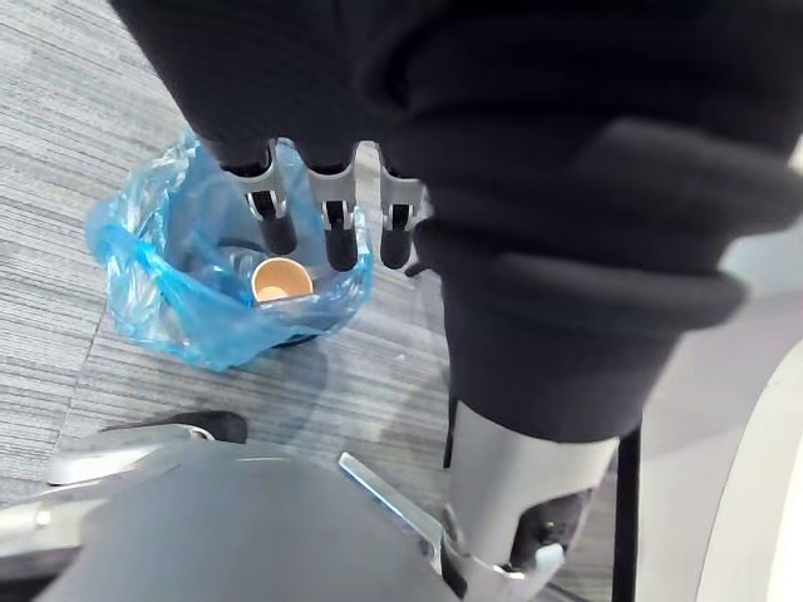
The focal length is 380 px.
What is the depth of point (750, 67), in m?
0.04
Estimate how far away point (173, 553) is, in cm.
10.8
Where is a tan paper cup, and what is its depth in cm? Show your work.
Position in the image: (280, 276)
Edge pixels: (251, 282), (308, 273)
Size in the image = √((308 - 251)² + (282 - 273)²) = 58 px
Physical size ≈ 7.0 cm
Distance = focal length × physical size / size in the image = 380 × 7.0 / 58 = 45.9 cm
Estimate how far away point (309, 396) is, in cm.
57.1
